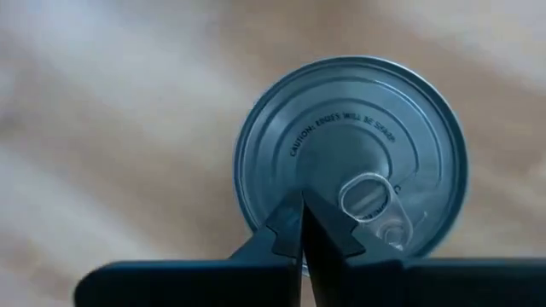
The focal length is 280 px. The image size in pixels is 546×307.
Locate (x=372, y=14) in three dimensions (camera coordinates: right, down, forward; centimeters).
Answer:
(4.0, -5.9, 11.7)

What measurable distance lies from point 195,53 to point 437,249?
0.473ft

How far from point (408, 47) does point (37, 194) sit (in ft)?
0.62

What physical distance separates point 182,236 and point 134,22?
10.3cm

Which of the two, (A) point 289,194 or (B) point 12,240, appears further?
(B) point 12,240

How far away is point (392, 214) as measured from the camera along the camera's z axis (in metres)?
0.12

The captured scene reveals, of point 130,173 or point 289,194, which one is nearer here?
point 289,194

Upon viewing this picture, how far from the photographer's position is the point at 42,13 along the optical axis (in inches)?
4.93

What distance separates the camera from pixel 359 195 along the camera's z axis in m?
0.12

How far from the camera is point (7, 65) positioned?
13.0 cm

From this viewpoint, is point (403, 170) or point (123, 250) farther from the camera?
point (123, 250)

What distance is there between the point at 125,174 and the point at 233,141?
0.184 ft

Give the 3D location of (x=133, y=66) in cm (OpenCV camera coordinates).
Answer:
(-6.6, -4.1, 12.6)

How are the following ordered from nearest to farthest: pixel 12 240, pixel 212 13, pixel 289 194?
pixel 289 194 → pixel 212 13 → pixel 12 240

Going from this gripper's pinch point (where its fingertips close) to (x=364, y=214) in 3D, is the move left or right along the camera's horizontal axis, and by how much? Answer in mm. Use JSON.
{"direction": "right", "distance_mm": 27}

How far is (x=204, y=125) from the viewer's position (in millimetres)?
128

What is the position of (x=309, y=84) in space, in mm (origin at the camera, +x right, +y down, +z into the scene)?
(13, -30, 118)

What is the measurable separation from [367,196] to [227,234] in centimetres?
6.9

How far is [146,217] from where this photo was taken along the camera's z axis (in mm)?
137

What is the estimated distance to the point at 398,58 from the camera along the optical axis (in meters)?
0.12

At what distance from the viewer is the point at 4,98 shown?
5.21 inches

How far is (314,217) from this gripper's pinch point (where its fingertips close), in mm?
27

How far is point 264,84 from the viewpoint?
0.12m

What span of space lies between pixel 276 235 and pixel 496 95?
0.12 meters

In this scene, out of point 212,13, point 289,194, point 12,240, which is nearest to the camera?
point 289,194

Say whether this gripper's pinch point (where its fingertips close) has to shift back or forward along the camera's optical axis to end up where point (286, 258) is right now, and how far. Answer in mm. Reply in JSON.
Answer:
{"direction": "back", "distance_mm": 51}

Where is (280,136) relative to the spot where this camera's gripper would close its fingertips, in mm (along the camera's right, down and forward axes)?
(-10, -26, 13)
